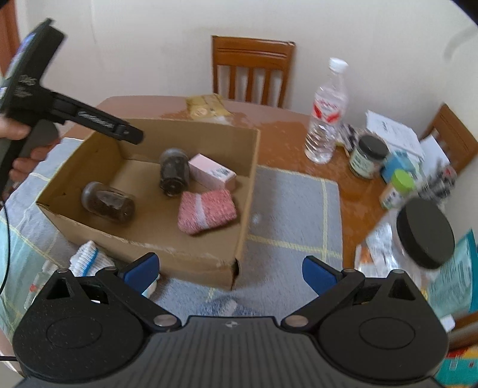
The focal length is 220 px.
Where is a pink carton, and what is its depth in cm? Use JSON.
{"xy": [214, 175], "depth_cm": 34.5}
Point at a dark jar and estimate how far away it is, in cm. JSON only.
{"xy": [174, 172], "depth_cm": 34.1}
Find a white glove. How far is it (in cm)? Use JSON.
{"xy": [87, 257], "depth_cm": 20.9}
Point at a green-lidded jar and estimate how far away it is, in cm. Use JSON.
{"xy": [397, 188], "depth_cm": 31.8}
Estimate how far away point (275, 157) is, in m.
0.438
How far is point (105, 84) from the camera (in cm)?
111.8
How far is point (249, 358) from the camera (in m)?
0.042
